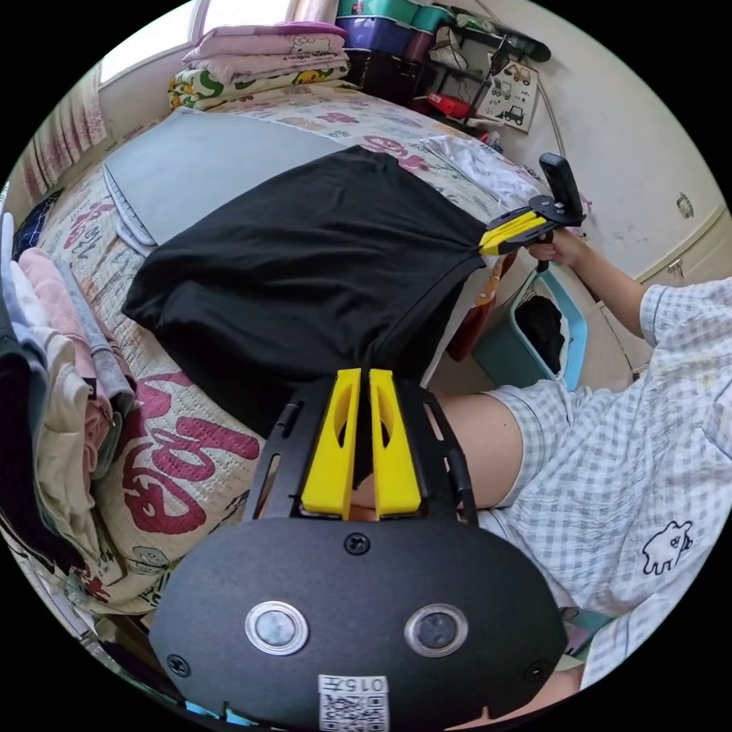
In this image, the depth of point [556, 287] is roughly 35.8 inches.
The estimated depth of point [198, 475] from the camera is 7.6 inches.
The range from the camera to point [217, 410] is 8.7 inches.
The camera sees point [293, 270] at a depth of 10.5 inches.
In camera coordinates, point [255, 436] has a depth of 8.9 inches.
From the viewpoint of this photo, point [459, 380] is 37.9 inches away.
